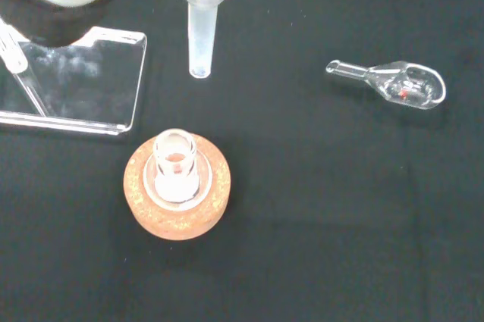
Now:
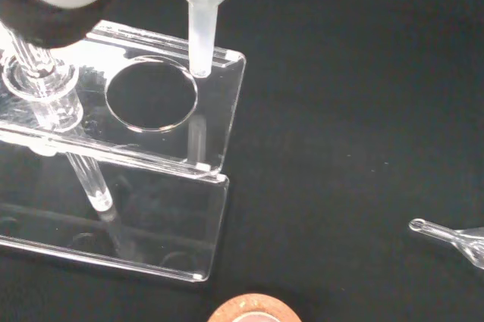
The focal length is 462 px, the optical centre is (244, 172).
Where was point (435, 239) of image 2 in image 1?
[349, 80]
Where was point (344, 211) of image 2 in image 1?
[264, 60]
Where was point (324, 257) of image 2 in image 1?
[245, 103]
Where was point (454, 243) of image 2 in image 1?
[367, 81]
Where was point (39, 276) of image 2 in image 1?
out of view
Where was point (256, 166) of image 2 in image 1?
[173, 24]
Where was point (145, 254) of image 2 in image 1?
[65, 111]
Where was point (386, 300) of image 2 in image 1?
[304, 135]
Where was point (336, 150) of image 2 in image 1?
[254, 5]
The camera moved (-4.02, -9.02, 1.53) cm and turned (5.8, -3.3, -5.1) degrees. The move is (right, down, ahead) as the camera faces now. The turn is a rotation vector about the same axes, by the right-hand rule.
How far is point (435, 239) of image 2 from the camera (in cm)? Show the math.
Match in image 1: (349, 80)
Lens distortion: small
Corrected for the turn = (349, 80) rotated by (-5.8, 3.3, 5.1) degrees = (381, 138)
Disparity in y = 138 - 239 = -101 px
Pixels from centre = 138 - 172 = -34 px
Depth = (focal length * move down - pixels from centre * move ahead) / disparity = (462 * (-9.02) - (-34) * 1.53) / (-101) = (-4167.24 - (-52.02)) / (-101) = -4115.22 / (-101) = 40.7 cm
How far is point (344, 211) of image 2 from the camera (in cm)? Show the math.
Match in image 1: (264, 60)
Lens distortion: small
Corrected for the turn = (264, 60) rotated by (-5.8, 3.3, 5.1) degrees = (298, 111)
Disparity in y = 111 - 211 = -100 px
Pixels from centre = 111 - 172 = -61 px
Depth = (focal length * move down - pixels from centre * move ahead) / disparity = (462 * (-9.02) - (-61) * 1.53) / (-100) = (-4167.24 - (-93.33)) / (-100) = -4073.91 / (-100) = 40.7 cm
